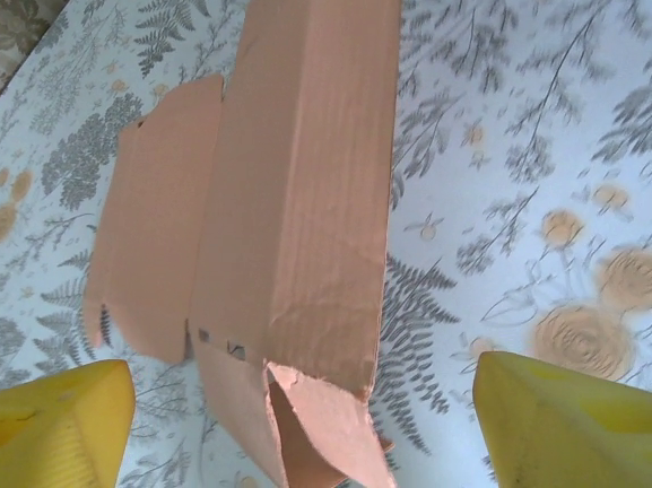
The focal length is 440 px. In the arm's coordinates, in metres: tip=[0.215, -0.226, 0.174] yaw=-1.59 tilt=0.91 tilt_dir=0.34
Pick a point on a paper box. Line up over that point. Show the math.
Paper box: pixel (251, 289)
Where the gripper would land: (364, 381)
Gap right in the picture ≈ -0.043 m
Gap up in the picture ≈ 0.033 m
Picture right, in the arm's axes = (cos(yaw), sin(yaw)) = (cos(-1.59), sin(-1.59)) = (-0.019, -1.000)
Picture up, in the arm's axes = (-sin(yaw), cos(yaw)) = (1.000, -0.019)
Move = gap right × picture right + gap up × picture up = -0.043 × (-0.019, -1.000) + 0.033 × (1.000, -0.019) = (0.034, 0.042) m
Target = tip + move = (0.215, -0.226) + (0.034, 0.042) = (0.249, -0.184) m
Length of the move = √(0.034² + 0.042²) = 0.054 m
Lined up already (within 0.02 m)? 0.054 ≥ 0.02, so no
